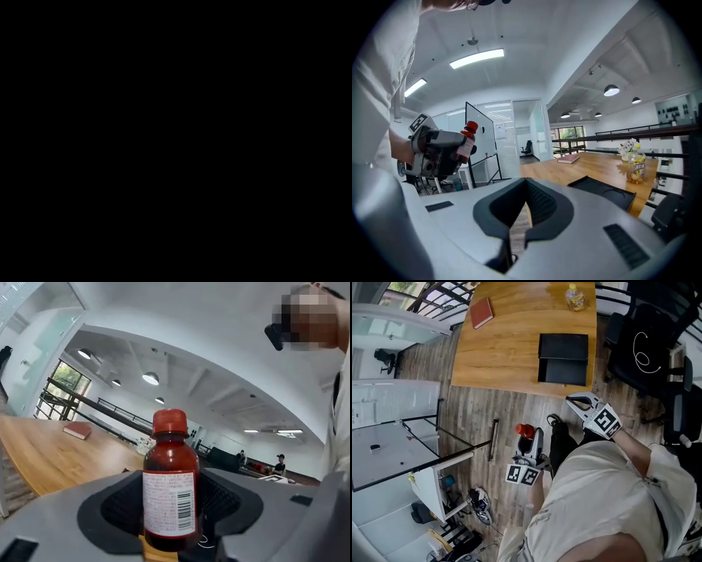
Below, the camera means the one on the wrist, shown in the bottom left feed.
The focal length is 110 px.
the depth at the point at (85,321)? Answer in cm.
around 129.8 cm
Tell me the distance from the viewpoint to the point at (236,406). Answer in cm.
around 481.9 cm
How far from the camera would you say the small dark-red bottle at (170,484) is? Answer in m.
around 0.075 m
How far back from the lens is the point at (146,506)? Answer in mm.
around 78 mm
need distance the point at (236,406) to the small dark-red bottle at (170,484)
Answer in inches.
around 218.4 in
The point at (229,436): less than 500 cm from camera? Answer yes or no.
no
